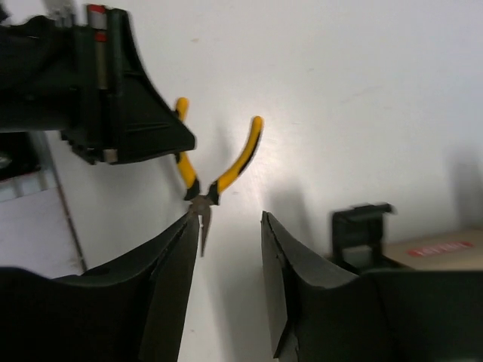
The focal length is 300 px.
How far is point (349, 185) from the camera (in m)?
0.399
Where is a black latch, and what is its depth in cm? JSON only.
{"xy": [358, 226], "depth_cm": 25.5}
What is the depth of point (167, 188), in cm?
37.2
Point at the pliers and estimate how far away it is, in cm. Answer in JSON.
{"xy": [200, 203], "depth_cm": 29.7}
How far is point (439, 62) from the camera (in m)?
0.409
